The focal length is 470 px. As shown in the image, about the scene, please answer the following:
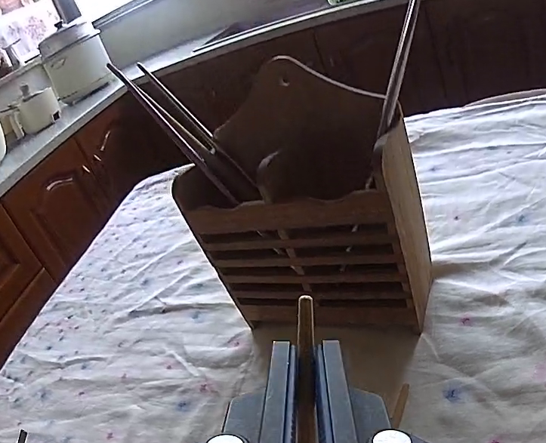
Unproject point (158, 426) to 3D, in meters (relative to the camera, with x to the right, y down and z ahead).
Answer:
(-0.086, 0.150, 0.313)

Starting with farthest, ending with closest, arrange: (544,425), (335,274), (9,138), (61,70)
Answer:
(61,70) > (9,138) > (335,274) > (544,425)

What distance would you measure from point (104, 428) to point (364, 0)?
1333mm

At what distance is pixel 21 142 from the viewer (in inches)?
56.54

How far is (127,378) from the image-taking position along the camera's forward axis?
368 millimetres

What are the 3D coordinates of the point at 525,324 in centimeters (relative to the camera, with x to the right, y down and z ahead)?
(16.4, 6.7, 26.6)

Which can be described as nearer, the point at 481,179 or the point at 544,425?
the point at 544,425

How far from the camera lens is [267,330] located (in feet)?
1.180

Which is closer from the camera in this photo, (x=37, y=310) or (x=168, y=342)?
(x=168, y=342)

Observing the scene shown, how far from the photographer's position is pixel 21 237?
113.2cm

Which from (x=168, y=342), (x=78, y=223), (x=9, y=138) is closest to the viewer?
(x=168, y=342)

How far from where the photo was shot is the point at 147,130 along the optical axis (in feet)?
5.513

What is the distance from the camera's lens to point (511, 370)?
0.807 ft

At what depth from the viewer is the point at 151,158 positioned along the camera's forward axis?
5.565 feet

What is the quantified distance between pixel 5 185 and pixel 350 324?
1.103 meters

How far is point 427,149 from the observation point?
50.1 centimetres

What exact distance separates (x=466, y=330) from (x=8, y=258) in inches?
45.20

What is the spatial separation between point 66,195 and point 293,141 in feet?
3.844

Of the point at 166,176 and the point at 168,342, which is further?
the point at 166,176

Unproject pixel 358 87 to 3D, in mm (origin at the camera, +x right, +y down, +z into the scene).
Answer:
(264, -424, 1406)

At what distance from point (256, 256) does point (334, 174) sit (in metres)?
0.076

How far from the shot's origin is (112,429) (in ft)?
1.062

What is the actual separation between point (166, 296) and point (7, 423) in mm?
211
